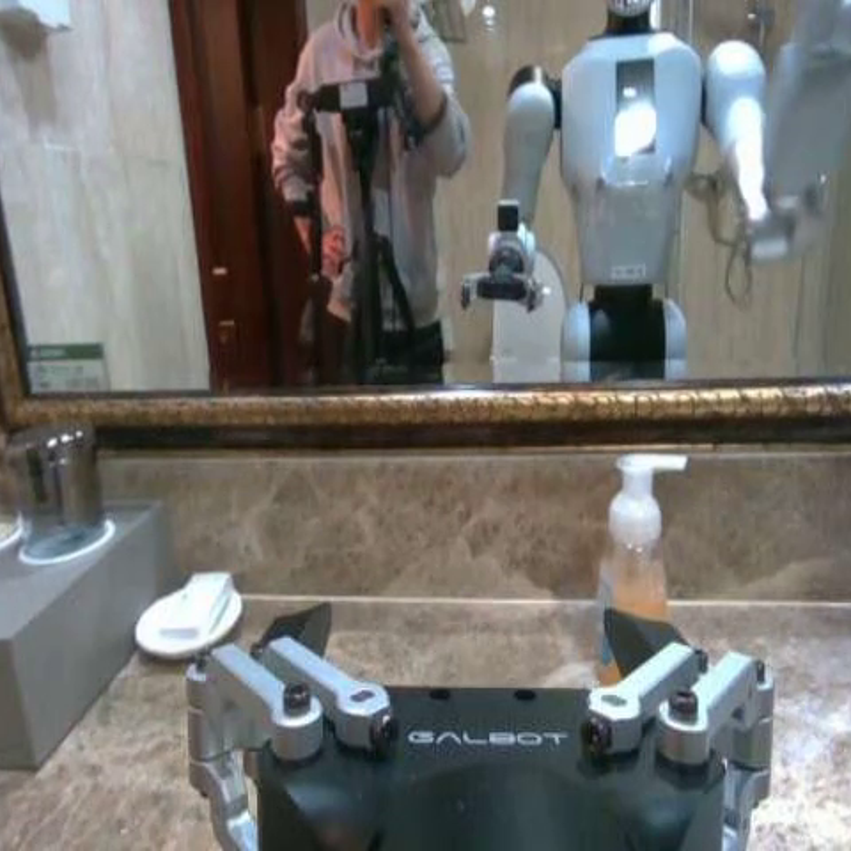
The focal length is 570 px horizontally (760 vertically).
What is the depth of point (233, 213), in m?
1.592
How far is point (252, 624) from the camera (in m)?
0.519
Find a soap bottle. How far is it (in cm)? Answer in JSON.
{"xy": [632, 571], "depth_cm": 40.6}
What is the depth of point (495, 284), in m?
0.824
